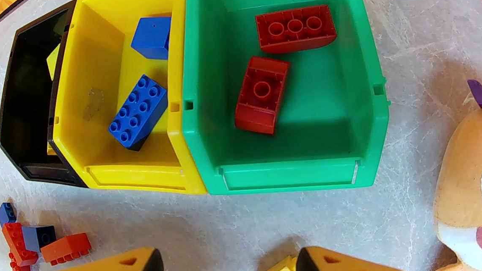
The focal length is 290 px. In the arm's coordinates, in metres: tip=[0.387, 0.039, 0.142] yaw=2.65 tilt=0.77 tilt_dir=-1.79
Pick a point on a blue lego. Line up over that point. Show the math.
Blue lego: at (150, 39)
Spot straight below the gripper: (268, 214)
Offset right in the picture ≈ -0.096 m
Offset up in the picture ≈ 0.152 m
Picture right, in the arm's axes = (cos(yaw), sin(yaw)) = (cos(2.65), sin(2.65)) = (-0.882, 0.472)
Picture up, in the arm's axes = (-sin(yaw), cos(yaw)) = (-0.472, -0.882)
Move = offset right * picture right + offset up * picture up = -0.096 * (-0.882, 0.472) + 0.152 * (-0.472, -0.882) = (0.013, -0.179) m
Target = tip + move = (0.387, 0.039) + (0.013, -0.179) = (0.400, -0.140) m
Distance to move = sqrt(0.013^2 + (-0.179)^2) = 0.179 m
Lined up before the move (within 0.02 m)? 0.179 >= 0.02, so no
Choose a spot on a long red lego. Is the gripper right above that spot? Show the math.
Long red lego: at (260, 99)
Spot straight below the gripper: (268, 214)
Offset right in the picture ≈ -0.001 m
Offset up in the picture ≈ 0.088 m
Picture right, in the arm's axes = (cos(yaw), sin(yaw)) = (cos(2.65), sin(2.65)) = (-0.882, 0.472)
Picture up, in the arm's axes = (-sin(yaw), cos(yaw)) = (-0.472, -0.882)
Move = offset right * picture right + offset up * picture up = -0.001 * (-0.882, 0.472) + 0.088 * (-0.472, -0.882) = (-0.041, -0.078) m
Target = tip + move = (0.387, 0.039) + (-0.041, -0.078) = (0.346, -0.039) m
Distance to move = sqrt((-0.041)^2 + (-0.078)^2) = 0.088 m
Lined up (within 0.02 m)? 0.088 >= 0.02, so no
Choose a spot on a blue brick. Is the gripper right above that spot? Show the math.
Blue brick: at (143, 108)
Spot straight below the gripper: (268, 214)
Offset right in the picture ≈ -0.105 m
Offset up in the picture ≈ 0.091 m
Picture right, in the arm's axes = (cos(yaw), sin(yaw)) = (cos(2.65), sin(2.65)) = (-0.882, 0.472)
Picture up, in the arm's axes = (-sin(yaw), cos(yaw)) = (-0.472, -0.882)
Move = offset right * picture right + offset up * picture up = -0.105 * (-0.882, 0.472) + 0.091 * (-0.472, -0.882) = (0.050, -0.130) m
Target = tip + move = (0.387, 0.039) + (0.050, -0.130) = (0.437, -0.091) m
Distance to move = sqrt(0.050^2 + (-0.130)^2) = 0.139 m
Lined up (within 0.02 m)? 0.139 >= 0.02, so no
